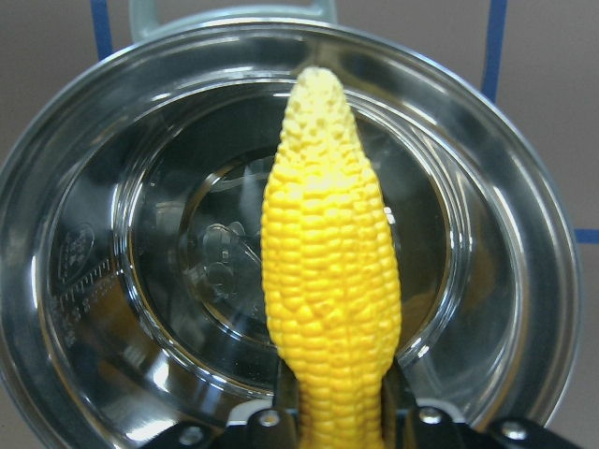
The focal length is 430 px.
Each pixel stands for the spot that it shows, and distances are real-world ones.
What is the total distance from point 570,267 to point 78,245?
21.0cm

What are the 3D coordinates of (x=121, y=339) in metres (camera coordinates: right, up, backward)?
(-0.103, -0.065, -0.244)

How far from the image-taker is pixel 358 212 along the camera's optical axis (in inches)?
4.87

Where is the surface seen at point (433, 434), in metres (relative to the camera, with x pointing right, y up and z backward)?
(0.032, -0.051, -0.105)

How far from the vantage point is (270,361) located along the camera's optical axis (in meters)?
0.287

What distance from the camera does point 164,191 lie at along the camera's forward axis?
9.89 inches

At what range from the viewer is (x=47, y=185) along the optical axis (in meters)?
0.165

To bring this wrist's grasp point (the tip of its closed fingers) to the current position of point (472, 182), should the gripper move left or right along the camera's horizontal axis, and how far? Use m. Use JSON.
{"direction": "right", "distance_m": 0.054}

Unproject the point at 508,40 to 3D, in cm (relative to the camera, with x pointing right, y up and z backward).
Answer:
(12.3, 11.0, -25.8)

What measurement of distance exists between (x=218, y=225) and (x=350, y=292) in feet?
0.524

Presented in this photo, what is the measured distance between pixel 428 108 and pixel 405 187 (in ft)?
0.322

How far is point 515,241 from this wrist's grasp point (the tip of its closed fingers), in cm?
8.9

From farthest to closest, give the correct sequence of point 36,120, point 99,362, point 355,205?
point 99,362, point 36,120, point 355,205

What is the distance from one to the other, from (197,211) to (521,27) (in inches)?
8.77

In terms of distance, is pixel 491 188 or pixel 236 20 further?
pixel 491 188

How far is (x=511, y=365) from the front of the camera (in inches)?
7.41

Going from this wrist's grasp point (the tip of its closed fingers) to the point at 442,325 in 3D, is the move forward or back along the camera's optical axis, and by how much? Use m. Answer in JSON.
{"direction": "forward", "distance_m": 0.086}

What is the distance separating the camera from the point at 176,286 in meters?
0.272

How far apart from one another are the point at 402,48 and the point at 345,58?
0.74 inches

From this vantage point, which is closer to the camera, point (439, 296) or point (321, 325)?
point (321, 325)

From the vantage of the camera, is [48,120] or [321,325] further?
[48,120]

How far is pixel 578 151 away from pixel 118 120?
0.271 m

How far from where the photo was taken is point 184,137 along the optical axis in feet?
0.777

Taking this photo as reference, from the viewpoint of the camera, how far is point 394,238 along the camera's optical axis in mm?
259

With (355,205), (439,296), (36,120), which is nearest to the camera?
(355,205)

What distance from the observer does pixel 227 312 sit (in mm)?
283

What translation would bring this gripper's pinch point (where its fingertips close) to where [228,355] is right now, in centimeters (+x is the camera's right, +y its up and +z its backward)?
(-6.1, -2.8, -12.2)
